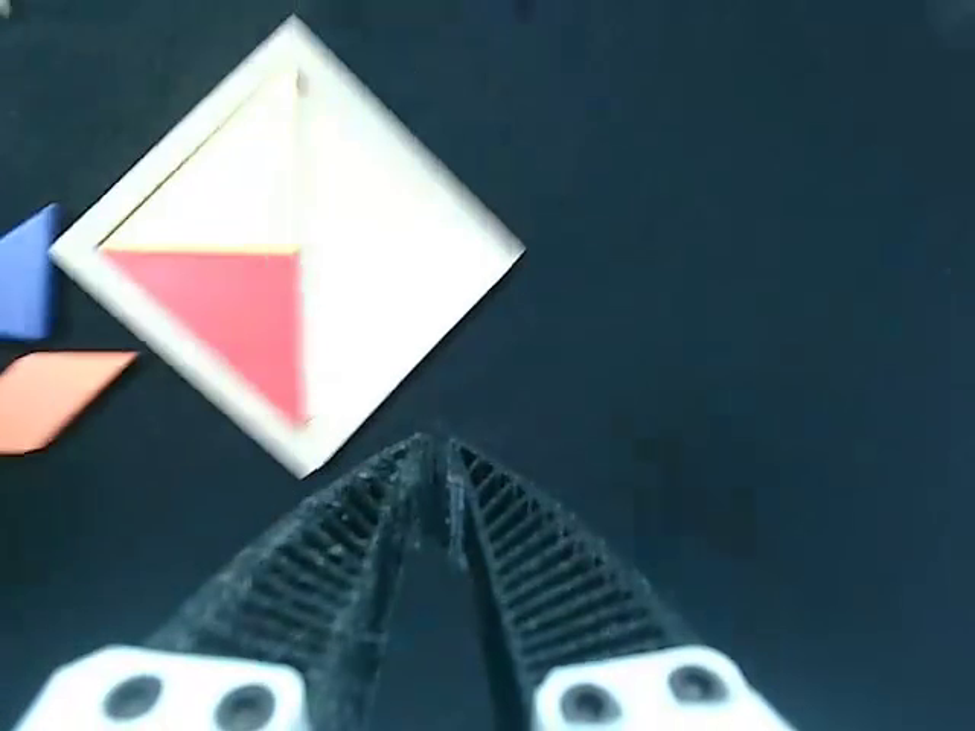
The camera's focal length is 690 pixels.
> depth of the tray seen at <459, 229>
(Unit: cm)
27.1 centimeters
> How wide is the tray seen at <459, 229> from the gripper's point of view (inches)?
4.8 inches
